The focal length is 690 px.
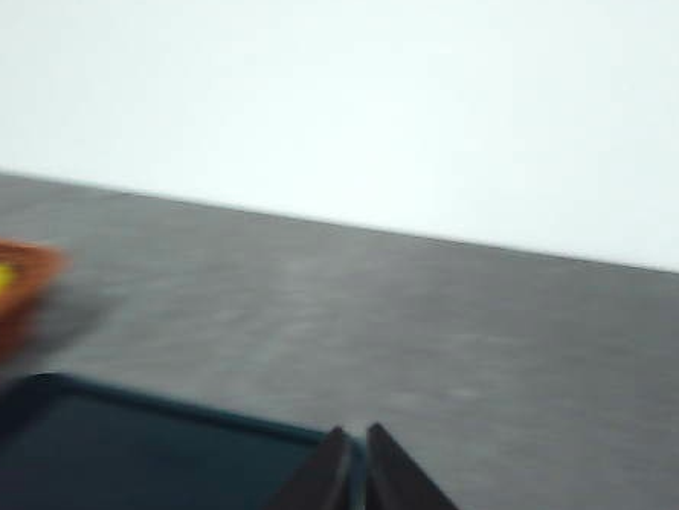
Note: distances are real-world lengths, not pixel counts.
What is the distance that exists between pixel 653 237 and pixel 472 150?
0.195 metres

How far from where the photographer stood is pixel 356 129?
718 mm

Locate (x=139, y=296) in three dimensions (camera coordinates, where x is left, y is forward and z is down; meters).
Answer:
(0.177, 0.615, 0.038)

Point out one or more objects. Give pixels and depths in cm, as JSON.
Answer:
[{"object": "dark flat tray", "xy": [84, 492], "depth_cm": 40.3}]

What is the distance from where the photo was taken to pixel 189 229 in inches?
29.40

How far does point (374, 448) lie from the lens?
0.110 m

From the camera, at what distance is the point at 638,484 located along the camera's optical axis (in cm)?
41.7

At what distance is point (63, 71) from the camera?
803 millimetres

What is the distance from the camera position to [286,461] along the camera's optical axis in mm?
427

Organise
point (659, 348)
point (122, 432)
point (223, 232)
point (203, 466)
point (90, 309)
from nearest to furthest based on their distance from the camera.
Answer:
point (203, 466) < point (122, 432) < point (659, 348) < point (90, 309) < point (223, 232)

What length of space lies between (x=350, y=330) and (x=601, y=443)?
0.701ft

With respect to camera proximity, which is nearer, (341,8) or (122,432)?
(122,432)

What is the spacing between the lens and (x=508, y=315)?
0.599 m

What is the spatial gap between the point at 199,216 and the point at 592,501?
521 mm

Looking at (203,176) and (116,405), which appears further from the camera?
(203,176)

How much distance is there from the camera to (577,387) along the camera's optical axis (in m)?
0.505

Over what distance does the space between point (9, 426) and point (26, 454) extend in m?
0.032

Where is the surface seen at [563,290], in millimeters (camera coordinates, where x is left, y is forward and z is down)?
(-210, 638, 34)
